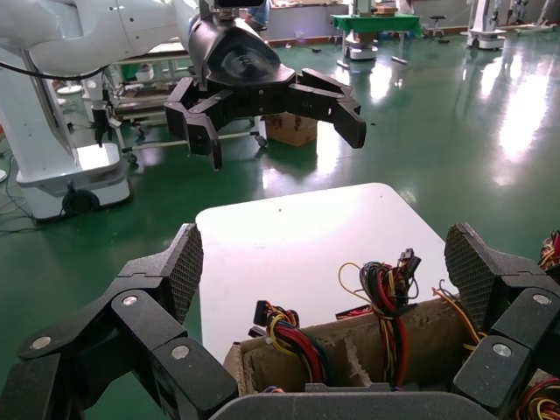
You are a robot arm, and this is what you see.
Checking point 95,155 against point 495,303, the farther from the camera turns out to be point 95,155.
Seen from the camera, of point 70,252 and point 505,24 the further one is point 505,24.
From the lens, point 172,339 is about 0.09m away.
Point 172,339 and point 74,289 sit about 1.60m from each other.
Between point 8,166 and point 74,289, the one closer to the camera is point 74,289.
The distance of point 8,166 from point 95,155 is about 0.98m.
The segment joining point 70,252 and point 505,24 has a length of 6.07m.
